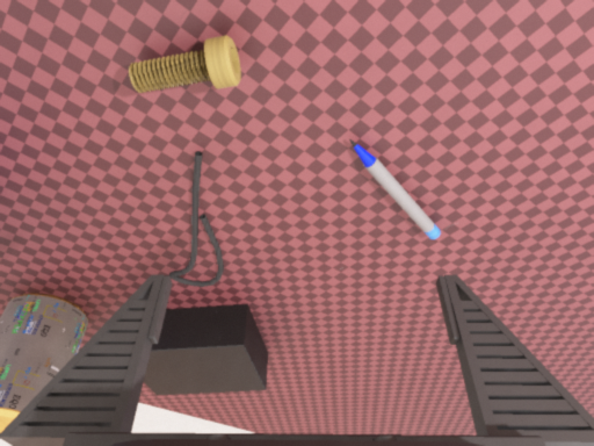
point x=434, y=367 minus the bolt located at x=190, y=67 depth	30.4 centimeters
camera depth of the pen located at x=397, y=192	30.0 centimeters
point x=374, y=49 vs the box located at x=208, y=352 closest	point x=374, y=49
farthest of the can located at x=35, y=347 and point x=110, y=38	the can located at x=35, y=347
